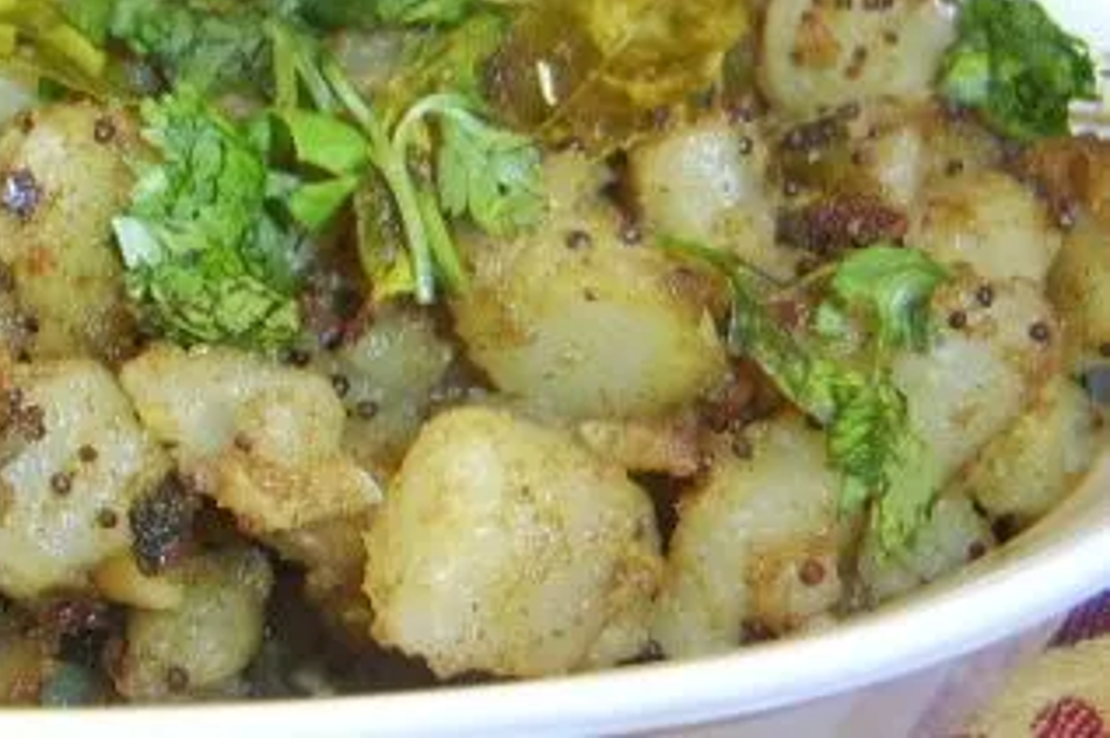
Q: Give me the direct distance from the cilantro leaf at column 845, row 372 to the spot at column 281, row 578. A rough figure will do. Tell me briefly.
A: About 6 cm, straight-line.
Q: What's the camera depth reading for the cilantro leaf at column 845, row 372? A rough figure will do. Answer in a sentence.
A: The cilantro leaf at column 845, row 372 sits about 38 cm away.
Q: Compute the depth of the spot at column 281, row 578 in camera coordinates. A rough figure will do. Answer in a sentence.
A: It's 39 cm away.
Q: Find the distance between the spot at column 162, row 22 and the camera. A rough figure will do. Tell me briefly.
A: 41 cm from the camera.
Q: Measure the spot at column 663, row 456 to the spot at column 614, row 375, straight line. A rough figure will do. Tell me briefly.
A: 1 cm or so.
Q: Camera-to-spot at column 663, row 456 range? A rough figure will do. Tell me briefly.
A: Approximately 38 cm.
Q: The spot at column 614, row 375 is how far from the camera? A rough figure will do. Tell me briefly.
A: Maybe 38 cm.
